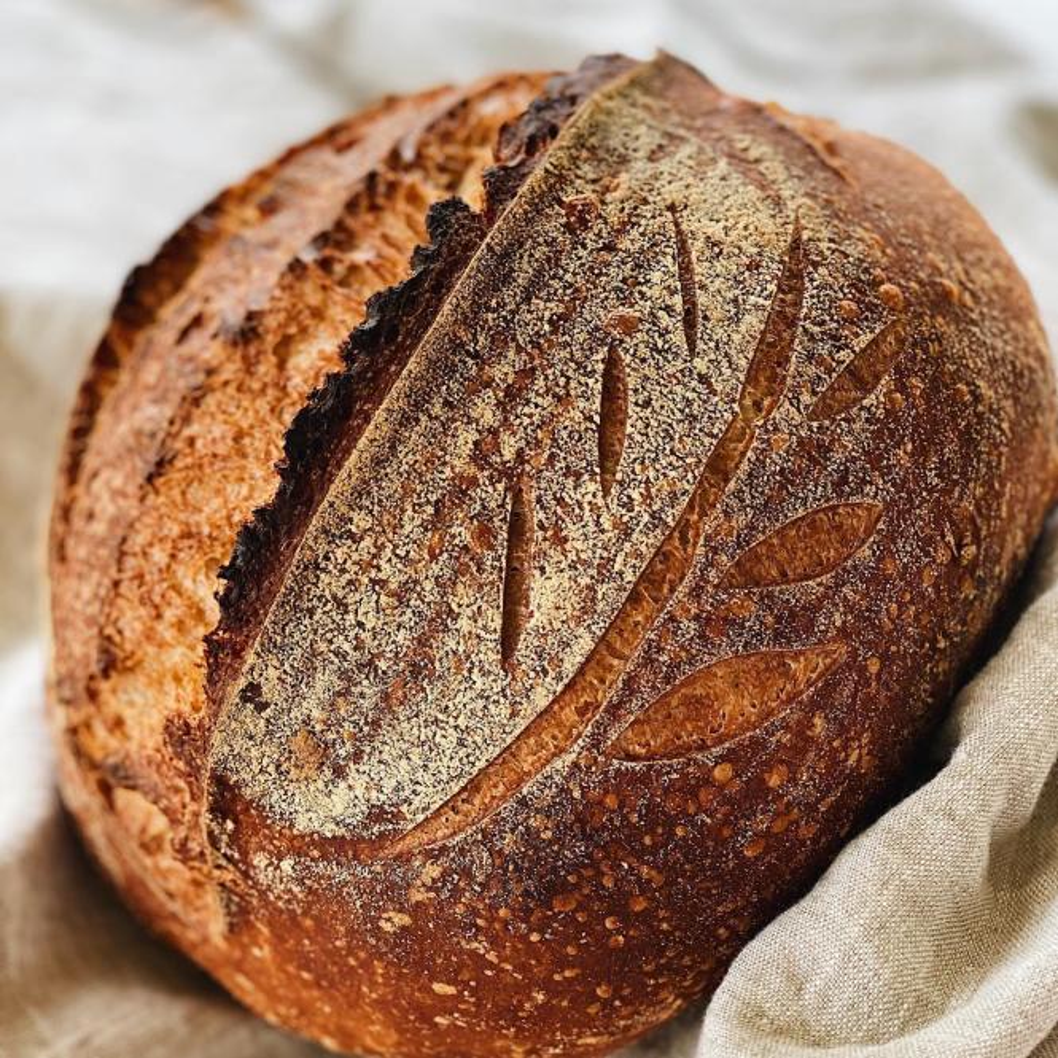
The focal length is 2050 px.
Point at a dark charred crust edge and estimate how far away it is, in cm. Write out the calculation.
Location: (377, 371)
Endpoints: (210, 705), (602, 56)
Apparent size = √((602 - 210)² + (705 - 56)²) = 758 px
Physical size ≈ 16.4 cm
Depth = focal length × physical size / apparent size = 2050 × 16.4 / 758 = 44.4 cm
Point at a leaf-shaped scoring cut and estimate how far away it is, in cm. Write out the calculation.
Location: (726, 704)
Endpoints: (608, 751), (844, 649)
Apparent size = √((844 - 608)² + (751 - 649)²) = 257 px
Physical size ≈ 5.4 cm
Depth = focal length × physical size / apparent size = 2050 × 5.4 / 257 = 43.1 cm
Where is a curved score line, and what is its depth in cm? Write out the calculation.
Location: (638, 600)
Endpoints: (390, 858), (801, 237)
Apparent size = √((801 - 390)² + (858 - 237)²) = 745 px
Physical size ≈ 15.7 cm
Depth = focal length × physical size / apparent size = 2050 × 15.7 / 745 = 43.2 cm
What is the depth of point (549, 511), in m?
0.431
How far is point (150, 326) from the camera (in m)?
0.532
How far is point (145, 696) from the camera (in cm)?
47.9
